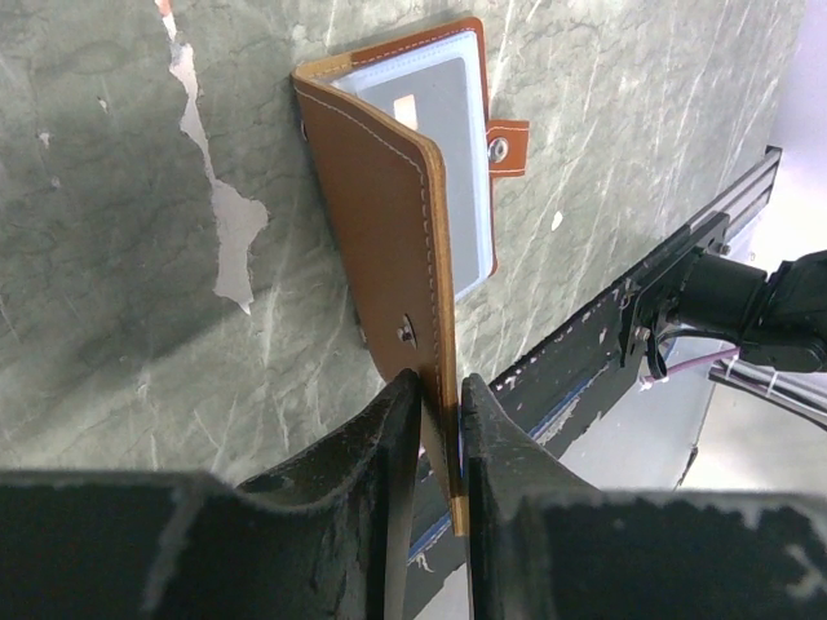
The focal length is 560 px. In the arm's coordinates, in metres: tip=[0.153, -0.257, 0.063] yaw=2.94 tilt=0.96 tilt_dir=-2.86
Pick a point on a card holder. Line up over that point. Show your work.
Card holder: pixel (379, 164)
Where the gripper would land: (305, 312)
Offset right in the picture ≈ -0.007 m, ignoring height (the point only appears right of the landing spot because of the viewpoint)
Offset up in the picture ≈ 0.057 m
Picture right, in the arm's axes = (cos(yaw), sin(yaw)) = (cos(2.94), sin(2.94)) = (-0.980, 0.200)
Picture up, in the arm's axes = (-sin(yaw), cos(yaw)) = (-0.200, -0.980)
Move = offset right * picture right + offset up * picture up = -0.007 * (-0.980, 0.200) + 0.057 * (-0.200, -0.980) = (-0.005, -0.057) m
Target = tip + move = (0.153, -0.257) + (-0.005, -0.057) = (0.148, -0.314) m
Distance to move = sqrt((-0.005)^2 + (-0.057)^2) = 0.057 m
Lined up before moving (within 0.02 m)? 0.057 >= 0.02, so no
